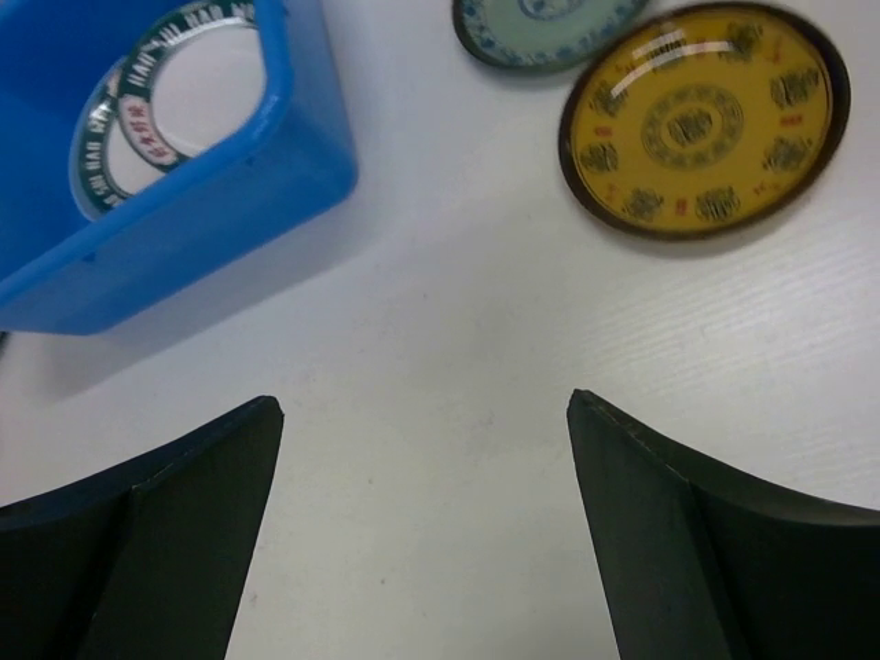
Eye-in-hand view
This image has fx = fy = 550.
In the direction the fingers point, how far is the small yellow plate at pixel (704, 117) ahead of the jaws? 8.6 inches
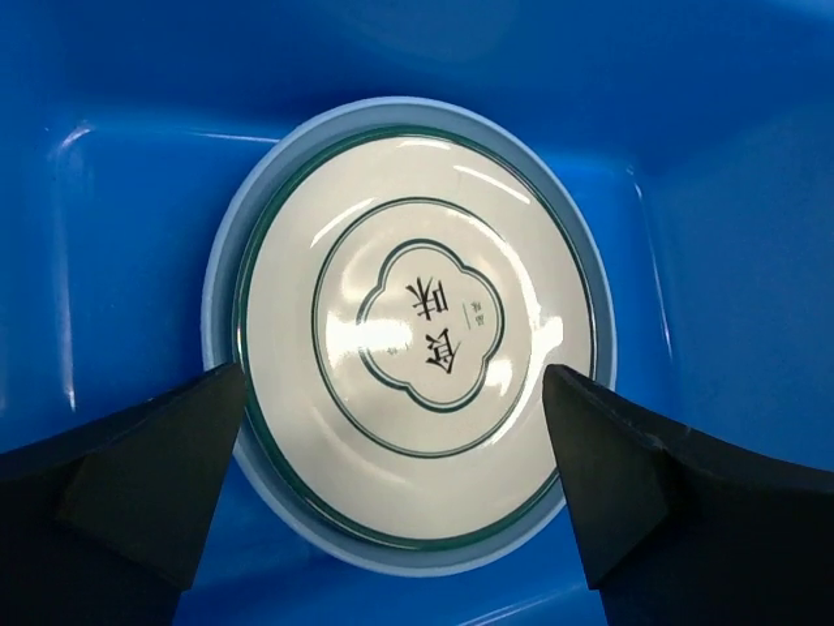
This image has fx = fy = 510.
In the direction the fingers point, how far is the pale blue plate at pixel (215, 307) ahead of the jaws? 1.3 inches
